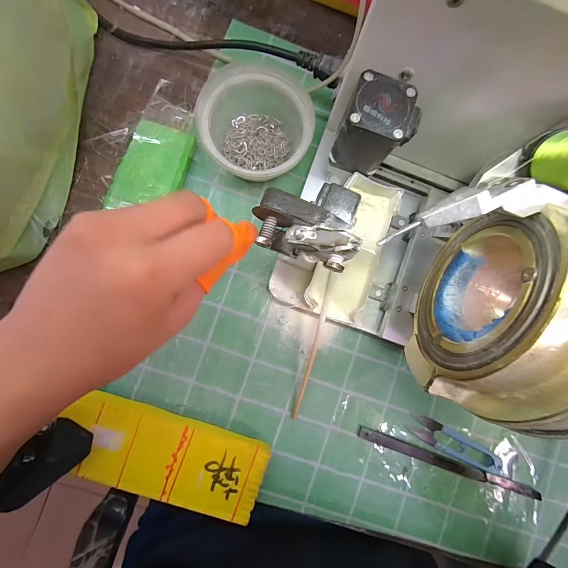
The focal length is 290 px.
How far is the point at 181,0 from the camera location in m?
0.300

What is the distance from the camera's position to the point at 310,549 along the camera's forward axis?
365 mm

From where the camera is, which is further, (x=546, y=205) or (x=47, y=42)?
(x=47, y=42)

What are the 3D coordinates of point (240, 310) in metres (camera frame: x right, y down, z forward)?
(-0.043, 0.026, 0.285)

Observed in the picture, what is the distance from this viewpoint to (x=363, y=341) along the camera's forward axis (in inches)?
11.57

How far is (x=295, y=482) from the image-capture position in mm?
282

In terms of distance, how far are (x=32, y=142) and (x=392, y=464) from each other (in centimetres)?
44.2

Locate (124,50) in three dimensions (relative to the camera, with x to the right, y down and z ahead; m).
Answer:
(-0.162, -0.237, 0.291)

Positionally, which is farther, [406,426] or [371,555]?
[371,555]

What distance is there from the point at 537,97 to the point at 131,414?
37.7 cm

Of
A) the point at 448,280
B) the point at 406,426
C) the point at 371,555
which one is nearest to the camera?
the point at 448,280

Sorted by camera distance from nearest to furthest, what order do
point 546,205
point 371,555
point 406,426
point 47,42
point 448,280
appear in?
point 546,205 → point 448,280 → point 47,42 → point 406,426 → point 371,555

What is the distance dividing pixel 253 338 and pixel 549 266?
0.225 metres

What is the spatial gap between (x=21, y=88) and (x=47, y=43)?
0.147 ft

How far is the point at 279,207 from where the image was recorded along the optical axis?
0.158 m

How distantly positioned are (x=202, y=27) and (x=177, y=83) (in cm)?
6.6

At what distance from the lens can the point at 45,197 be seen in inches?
10.50

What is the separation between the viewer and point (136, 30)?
11.38 inches

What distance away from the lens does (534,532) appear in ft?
0.971

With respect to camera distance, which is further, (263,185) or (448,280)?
(263,185)

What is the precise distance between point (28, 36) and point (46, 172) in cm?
9.8

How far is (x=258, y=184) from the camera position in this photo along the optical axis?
0.296 meters

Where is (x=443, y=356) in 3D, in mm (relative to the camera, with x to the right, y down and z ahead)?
(86, 39, 154)
